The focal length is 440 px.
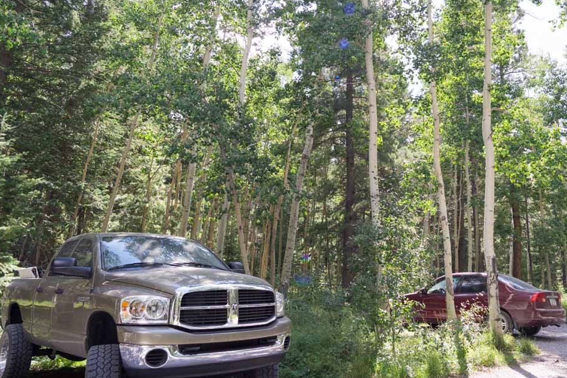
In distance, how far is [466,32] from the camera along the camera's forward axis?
988 cm

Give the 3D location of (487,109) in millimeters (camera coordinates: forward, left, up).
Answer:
(9207, -4577, 1781)

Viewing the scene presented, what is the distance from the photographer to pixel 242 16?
13.6 m

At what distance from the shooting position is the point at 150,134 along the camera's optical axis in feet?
56.3

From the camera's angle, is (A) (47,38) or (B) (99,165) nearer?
(A) (47,38)

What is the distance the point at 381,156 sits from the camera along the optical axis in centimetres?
1974

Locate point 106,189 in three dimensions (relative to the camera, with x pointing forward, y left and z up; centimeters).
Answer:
(1807, 675, 3)

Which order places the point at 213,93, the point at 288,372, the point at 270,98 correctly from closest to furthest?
1. the point at 288,372
2. the point at 213,93
3. the point at 270,98

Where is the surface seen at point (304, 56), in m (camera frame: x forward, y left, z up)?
(12.26, -0.64, 3.79)

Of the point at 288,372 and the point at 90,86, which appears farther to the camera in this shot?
the point at 90,86

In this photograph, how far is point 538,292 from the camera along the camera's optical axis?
9.78 m

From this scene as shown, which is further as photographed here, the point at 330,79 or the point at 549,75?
the point at 549,75

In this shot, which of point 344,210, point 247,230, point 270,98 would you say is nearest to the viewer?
point 270,98

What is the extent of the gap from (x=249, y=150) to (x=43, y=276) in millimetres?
5210

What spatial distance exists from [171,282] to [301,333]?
446 centimetres

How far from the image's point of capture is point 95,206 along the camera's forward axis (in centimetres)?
1721

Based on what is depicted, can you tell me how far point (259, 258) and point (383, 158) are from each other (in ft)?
48.6

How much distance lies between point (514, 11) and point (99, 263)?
1093 centimetres

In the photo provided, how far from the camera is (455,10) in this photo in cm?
1000

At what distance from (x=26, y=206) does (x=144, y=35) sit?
27.9ft

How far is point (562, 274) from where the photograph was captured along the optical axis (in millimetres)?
48388

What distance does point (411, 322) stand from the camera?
799cm

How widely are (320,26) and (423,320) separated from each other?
8.13 m
